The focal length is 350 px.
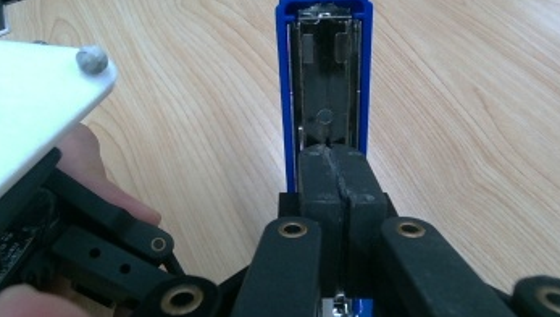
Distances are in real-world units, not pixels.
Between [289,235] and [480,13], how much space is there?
267 millimetres

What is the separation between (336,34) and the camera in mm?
96

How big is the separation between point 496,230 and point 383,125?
8.3 centimetres

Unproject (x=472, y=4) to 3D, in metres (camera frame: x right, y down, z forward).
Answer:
(0.148, -0.119, 0.260)

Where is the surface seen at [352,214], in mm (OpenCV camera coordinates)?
(16, 12, 75)

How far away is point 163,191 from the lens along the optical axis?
202mm

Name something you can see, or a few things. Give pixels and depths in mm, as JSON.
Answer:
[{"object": "raised lid", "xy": [325, 52], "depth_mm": 97}]

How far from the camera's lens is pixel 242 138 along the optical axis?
0.22 meters

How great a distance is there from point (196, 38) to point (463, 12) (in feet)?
0.67

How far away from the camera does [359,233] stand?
0.251ft

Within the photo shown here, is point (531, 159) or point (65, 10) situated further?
point (65, 10)

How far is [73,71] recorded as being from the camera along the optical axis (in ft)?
0.24

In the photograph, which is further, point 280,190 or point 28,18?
point 28,18

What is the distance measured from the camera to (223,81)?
0.795 feet

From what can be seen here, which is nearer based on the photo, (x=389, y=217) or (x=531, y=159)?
(x=389, y=217)

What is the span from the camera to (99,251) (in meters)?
0.11

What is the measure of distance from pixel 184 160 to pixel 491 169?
17.5 cm

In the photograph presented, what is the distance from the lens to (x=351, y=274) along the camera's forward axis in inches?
3.12
